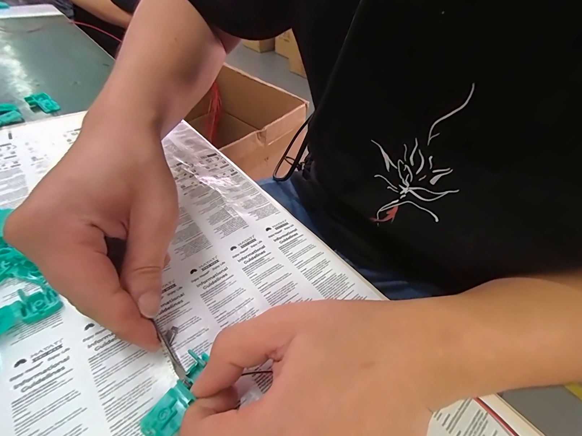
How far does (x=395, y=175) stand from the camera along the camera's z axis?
23.7 cm

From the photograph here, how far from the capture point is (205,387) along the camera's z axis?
0.140 m

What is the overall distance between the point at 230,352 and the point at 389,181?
0.187 metres

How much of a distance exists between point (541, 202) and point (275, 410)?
22.8 cm

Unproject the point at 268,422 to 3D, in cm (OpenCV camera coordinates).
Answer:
(-0.8, 7.7, 10.3)

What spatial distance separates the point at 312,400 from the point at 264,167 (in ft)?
2.301

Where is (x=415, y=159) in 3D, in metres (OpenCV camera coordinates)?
(0.100, -0.047, 0.218)

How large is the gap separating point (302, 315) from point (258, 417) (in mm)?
46

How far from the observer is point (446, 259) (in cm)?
23.7

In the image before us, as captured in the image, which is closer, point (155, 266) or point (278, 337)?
point (278, 337)

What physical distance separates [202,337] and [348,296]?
0.105m

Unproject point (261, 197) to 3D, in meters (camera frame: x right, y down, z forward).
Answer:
(-0.030, -0.020, 0.272)

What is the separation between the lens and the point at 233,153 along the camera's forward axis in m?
0.653

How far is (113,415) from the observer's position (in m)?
0.144

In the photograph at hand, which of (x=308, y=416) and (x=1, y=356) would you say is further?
(x=1, y=356)

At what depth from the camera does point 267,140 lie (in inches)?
28.63

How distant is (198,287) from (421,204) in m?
0.187

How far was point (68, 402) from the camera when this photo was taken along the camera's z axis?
146 mm

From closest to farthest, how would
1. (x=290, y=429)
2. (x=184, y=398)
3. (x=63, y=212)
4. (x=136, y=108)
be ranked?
(x=290, y=429) → (x=63, y=212) → (x=184, y=398) → (x=136, y=108)

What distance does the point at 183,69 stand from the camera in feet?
0.796

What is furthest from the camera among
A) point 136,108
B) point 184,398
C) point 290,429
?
point 136,108

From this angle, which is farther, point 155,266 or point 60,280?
point 155,266

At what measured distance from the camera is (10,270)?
191mm
